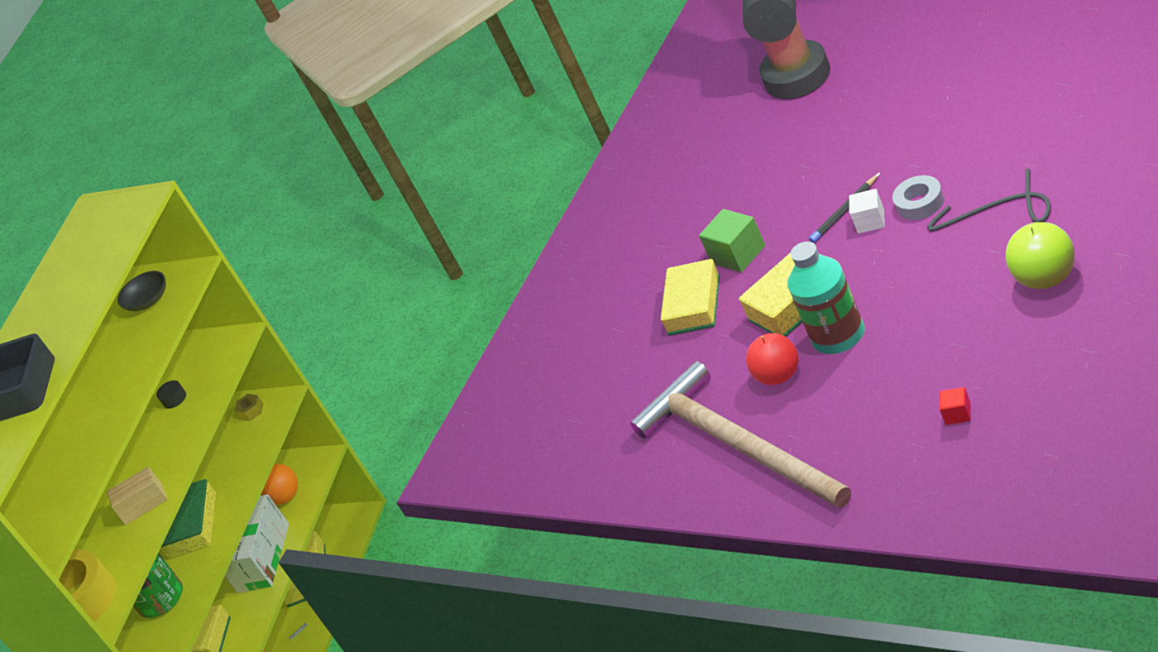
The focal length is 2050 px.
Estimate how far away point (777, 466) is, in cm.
226.5
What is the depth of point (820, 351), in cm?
239.9
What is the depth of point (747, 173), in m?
2.70
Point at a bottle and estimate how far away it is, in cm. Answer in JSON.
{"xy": [824, 300], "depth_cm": 233.4}
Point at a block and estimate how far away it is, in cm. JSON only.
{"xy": [954, 405], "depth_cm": 222.0}
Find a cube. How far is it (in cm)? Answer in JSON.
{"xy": [732, 240], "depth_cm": 252.7}
